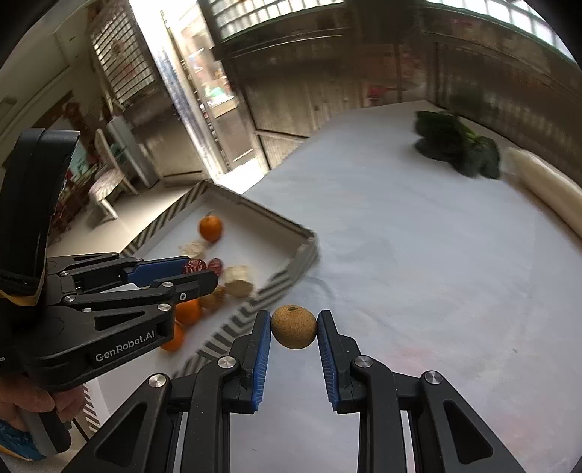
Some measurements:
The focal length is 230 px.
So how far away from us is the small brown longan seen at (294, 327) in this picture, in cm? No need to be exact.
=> About 11 centimeters from the camera.
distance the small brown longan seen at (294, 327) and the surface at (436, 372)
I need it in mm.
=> Best guess: 69 millimeters.
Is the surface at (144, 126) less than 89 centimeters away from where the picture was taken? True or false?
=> false
